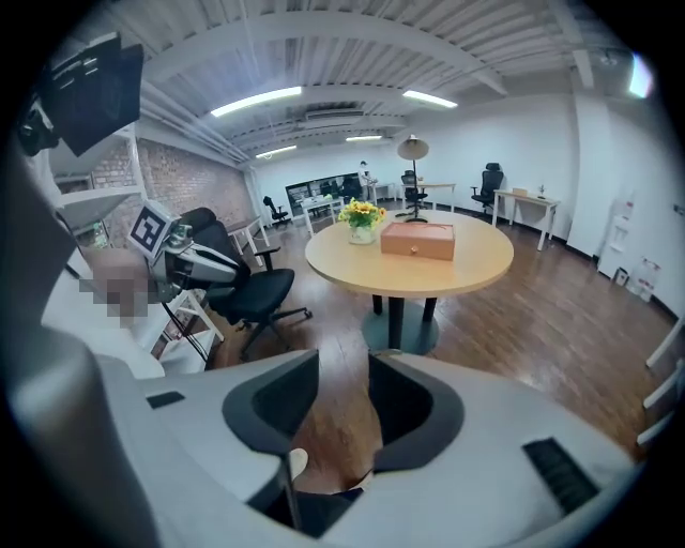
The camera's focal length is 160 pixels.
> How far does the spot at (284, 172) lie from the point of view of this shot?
Roughly 4.62 meters
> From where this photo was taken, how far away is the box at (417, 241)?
Roughly 0.47 meters
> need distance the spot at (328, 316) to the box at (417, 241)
Roughly 1.06 meters
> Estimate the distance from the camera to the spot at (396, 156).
Roughly 4.55 meters
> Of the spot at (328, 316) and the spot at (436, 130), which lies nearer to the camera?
The spot at (328, 316)
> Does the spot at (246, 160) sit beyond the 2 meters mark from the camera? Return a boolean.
True
